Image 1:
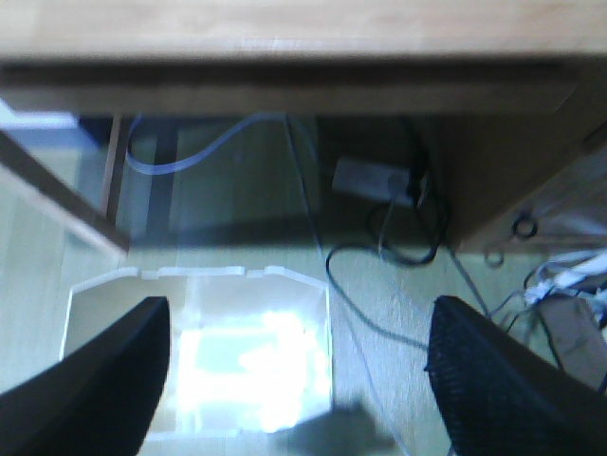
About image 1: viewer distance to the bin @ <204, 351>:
98 cm
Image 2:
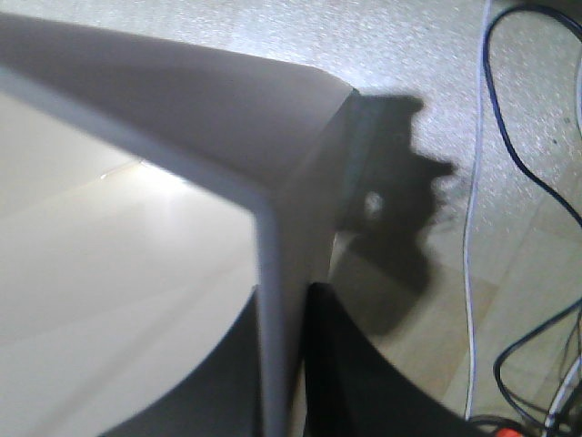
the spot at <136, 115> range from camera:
10 cm
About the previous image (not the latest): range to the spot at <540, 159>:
65 cm
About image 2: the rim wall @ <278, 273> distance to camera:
9 cm
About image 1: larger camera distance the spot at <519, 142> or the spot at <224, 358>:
the spot at <224, 358>
